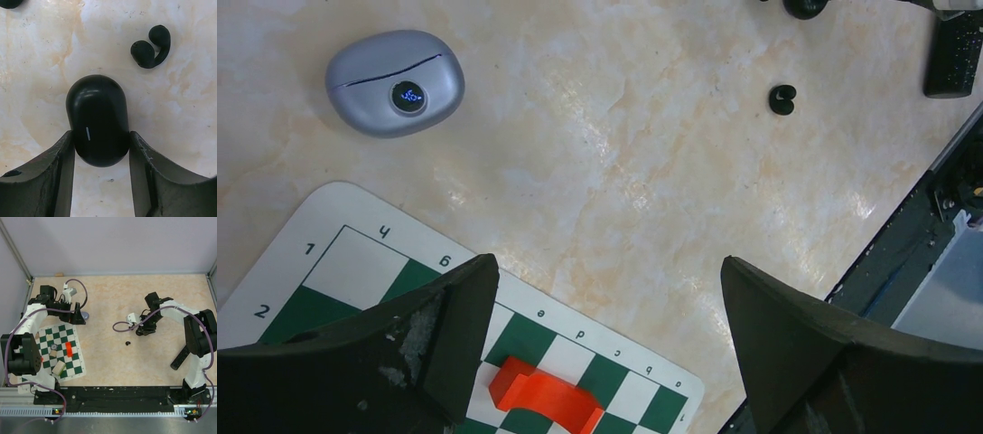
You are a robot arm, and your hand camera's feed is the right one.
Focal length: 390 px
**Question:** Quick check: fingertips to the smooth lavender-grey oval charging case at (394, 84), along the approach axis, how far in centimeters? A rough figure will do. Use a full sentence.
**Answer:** The forward distance from the fingertips along the tool axis to the smooth lavender-grey oval charging case at (394, 84) is 9 centimeters.

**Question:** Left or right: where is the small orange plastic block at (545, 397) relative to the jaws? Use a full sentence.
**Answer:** To reach the small orange plastic block at (545, 397), the hand has to go left.

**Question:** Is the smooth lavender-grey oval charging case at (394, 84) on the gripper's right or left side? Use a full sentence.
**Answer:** To center on the smooth lavender-grey oval charging case at (394, 84), the arm must translate left.

